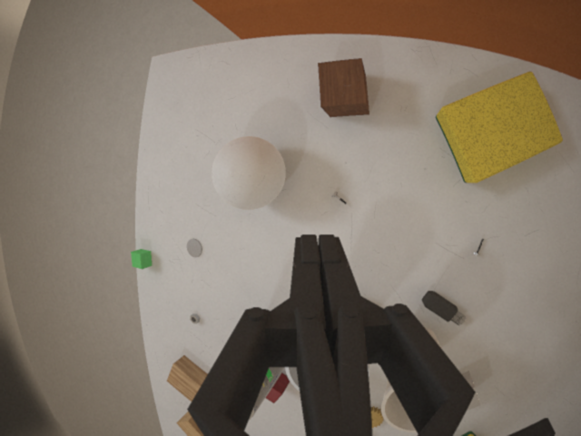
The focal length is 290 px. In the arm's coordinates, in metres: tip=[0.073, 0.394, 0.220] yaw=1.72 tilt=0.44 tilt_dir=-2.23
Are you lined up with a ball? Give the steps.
Ball: at (248, 173)
Where the gripper would land: (356, 214)
Error right in the picture: about -0.086 m
Error up in the picture: about 0.041 m
Picture right, in the arm's axes = (cos(yaw), sin(yaw)) = (cos(1.72), sin(1.72)) = (-0.149, 0.989)
Picture up, in the arm's axes = (-sin(yaw), cos(yaw)) = (-0.989, -0.149)
Move = error right * picture right + error up * picture up = -0.086 * (-0.149, 0.989) + 0.041 * (-0.989, -0.149) = (-0.028, -0.091) m
Target = tip + move = (0.073, 0.394) + (-0.028, -0.091) = (0.045, 0.303) m
Length of the move = sqrt((-0.028)^2 + (-0.091)^2) = 0.095 m
Lined up (within 0.02 m)? 0.095 >= 0.02, so no
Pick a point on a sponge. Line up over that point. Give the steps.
Sponge: at (498, 127)
Where the gripper would land: (356, 214)
Error right in the picture: about 0.137 m
Error up in the picture: about 0.087 m
Picture right, in the arm's axes = (cos(yaw), sin(yaw)) = (cos(1.72), sin(1.72)) = (-0.149, 0.989)
Picture up, in the arm's axes = (-sin(yaw), cos(yaw)) = (-0.989, -0.149)
Move = error right * picture right + error up * picture up = 0.137 * (-0.149, 0.989) + 0.087 * (-0.989, -0.149) = (-0.106, 0.123) m
Target = tip + move = (0.073, 0.394) + (-0.106, 0.123) = (-0.033, 0.517) m
Length of the move = sqrt((-0.106)^2 + 0.123^2) = 0.162 m
Already lined up (within 0.02 m)? 0.162 >= 0.02, so no
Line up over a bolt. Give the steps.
Bolt: at (337, 196)
Where the gripper would land: (356, 214)
Error right in the picture: about -0.020 m
Error up in the picture: about 0.018 m
Picture right, in the arm's axes = (cos(yaw), sin(yaw)) = (cos(1.72), sin(1.72)) = (-0.149, 0.989)
Picture up, in the arm's axes = (-sin(yaw), cos(yaw)) = (-0.989, -0.149)
Move = error right * picture right + error up * picture up = -0.020 * (-0.149, 0.989) + 0.018 * (-0.989, -0.149) = (-0.015, -0.022) m
Target = tip + move = (0.073, 0.394) + (-0.015, -0.022) = (0.058, 0.372) m
Length of the move = sqrt((-0.015)^2 + (-0.022)^2) = 0.027 m
Already lined up (within 0.02 m)? 0.027 >= 0.02, so no
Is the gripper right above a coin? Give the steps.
Coin: at (194, 248)
Where the gripper would land: (356, 214)
Error right in the picture: about -0.203 m
Error up in the picture: about -0.051 m
Picture right, in the arm's axes = (cos(yaw), sin(yaw)) = (cos(1.72), sin(1.72)) = (-0.149, 0.989)
Picture up, in the arm's axes = (-sin(yaw), cos(yaw)) = (-0.989, -0.149)
Move = error right * picture right + error up * picture up = -0.203 * (-0.149, 0.989) + (-0.051) * (-0.989, -0.149) = (0.081, -0.193) m
Target = tip + move = (0.073, 0.394) + (0.081, -0.193) = (0.154, 0.201) m
Length of the move = sqrt(0.081^2 + (-0.193)^2) = 0.209 m
Lined up (within 0.02 m)? 0.209 >= 0.02, so no
